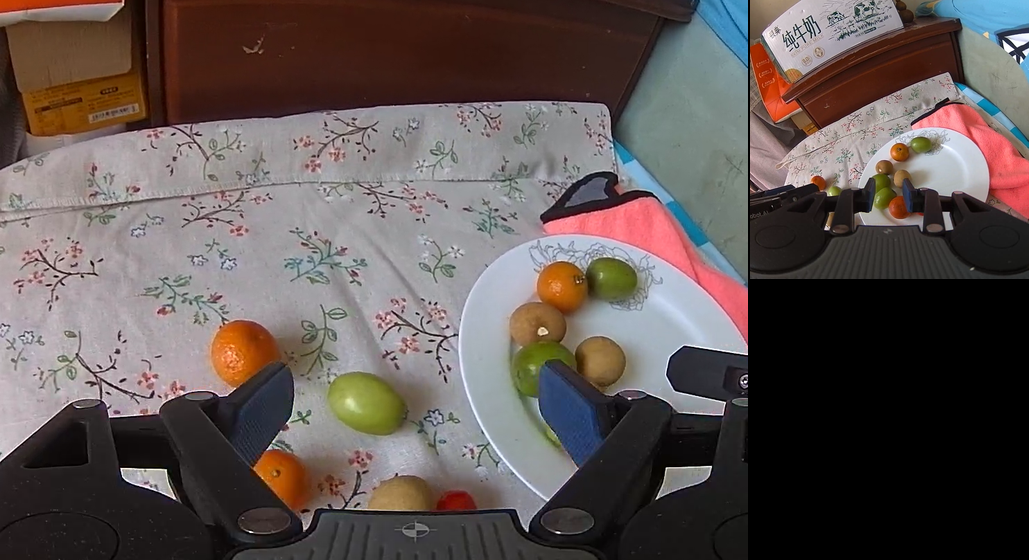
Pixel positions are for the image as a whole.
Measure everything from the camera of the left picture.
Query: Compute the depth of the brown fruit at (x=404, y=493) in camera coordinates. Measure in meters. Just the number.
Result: 0.193
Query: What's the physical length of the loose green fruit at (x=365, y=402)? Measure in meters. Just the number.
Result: 0.038
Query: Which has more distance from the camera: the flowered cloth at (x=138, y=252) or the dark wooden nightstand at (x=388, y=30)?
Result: dark wooden nightstand
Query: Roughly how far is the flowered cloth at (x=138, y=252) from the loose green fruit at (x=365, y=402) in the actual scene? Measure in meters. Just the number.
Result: 0.165
